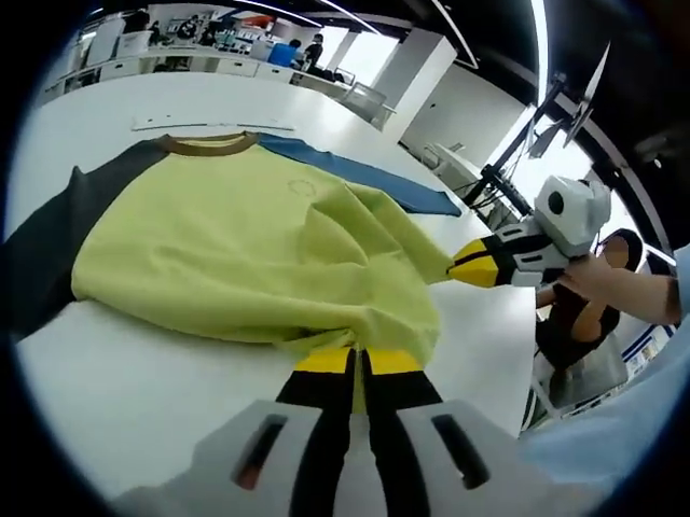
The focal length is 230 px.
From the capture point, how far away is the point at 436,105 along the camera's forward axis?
3947mm

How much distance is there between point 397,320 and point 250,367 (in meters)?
0.09

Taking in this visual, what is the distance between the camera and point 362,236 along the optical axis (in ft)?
0.62

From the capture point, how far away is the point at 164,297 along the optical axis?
0.319ft

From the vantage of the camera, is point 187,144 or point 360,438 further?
point 187,144

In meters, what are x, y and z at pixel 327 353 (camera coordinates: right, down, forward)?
(-0.015, 0.051, 0.107)

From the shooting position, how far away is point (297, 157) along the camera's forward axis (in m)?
0.28

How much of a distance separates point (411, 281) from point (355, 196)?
8.6 cm

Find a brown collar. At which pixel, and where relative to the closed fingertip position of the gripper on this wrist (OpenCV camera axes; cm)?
(205,145), offset (-17.6, -17.7, 7.9)

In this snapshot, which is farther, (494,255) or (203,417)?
(494,255)

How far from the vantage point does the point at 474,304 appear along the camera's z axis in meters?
0.26

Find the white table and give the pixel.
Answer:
(129, 377)

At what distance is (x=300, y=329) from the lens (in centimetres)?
12.6

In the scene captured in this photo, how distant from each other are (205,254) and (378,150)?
49.0 centimetres

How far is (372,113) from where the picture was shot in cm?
229.8

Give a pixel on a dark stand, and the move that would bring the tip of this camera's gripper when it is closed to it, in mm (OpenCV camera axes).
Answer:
[508, 190], offset (510, -260, 488)

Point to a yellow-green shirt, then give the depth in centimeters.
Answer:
(226, 248), 14.4 centimeters

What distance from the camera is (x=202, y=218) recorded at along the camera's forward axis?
147 mm

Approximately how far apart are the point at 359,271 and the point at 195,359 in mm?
124

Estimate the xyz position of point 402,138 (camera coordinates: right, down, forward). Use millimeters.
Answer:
(1063, -2602, 4627)

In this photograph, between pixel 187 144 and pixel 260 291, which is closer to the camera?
pixel 260 291
